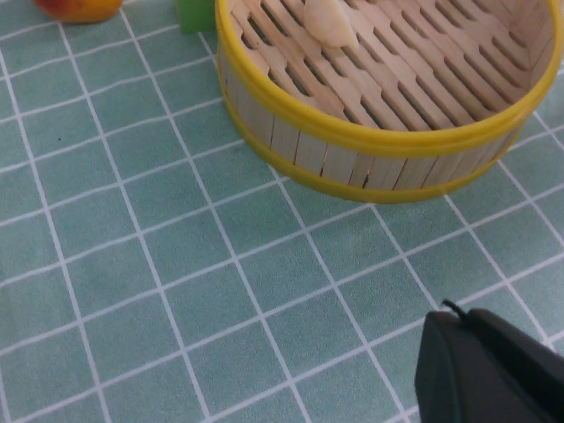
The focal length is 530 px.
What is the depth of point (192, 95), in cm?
38.8
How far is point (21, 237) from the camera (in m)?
0.33
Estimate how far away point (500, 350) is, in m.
0.09
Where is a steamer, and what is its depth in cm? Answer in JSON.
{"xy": [390, 138], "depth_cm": 29.1}
